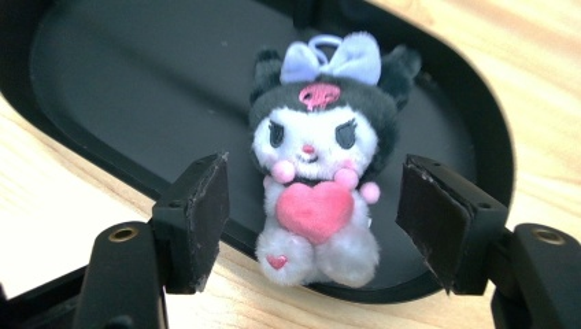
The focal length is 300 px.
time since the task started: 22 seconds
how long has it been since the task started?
it's been 22 seconds since the task started.
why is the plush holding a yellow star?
it's actually holding a pinkish-red heart, not a yellow star.
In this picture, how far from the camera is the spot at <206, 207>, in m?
Looks like 0.081 m.
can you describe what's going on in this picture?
a small plush character with a bow and a heart is lying in a black tray on a light wooden surface. two black gripper fingers are reaching in from the bottom, one on either side of the toy.
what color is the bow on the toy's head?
light purple-blue
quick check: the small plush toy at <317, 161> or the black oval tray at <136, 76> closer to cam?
The small plush toy is nearer.
